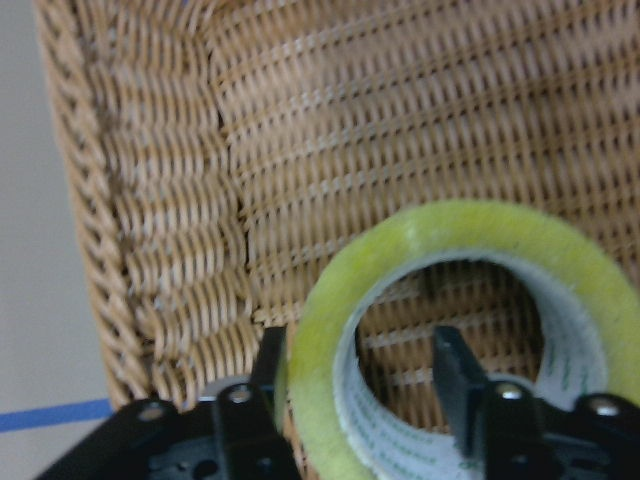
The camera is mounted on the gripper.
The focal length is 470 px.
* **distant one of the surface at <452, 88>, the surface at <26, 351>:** The surface at <26, 351>.
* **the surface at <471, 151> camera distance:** 19 centimeters.
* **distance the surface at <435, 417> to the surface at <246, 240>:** 11 centimeters.
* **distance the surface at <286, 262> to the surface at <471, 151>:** 9 centimeters.
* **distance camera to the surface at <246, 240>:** 21 centimeters.
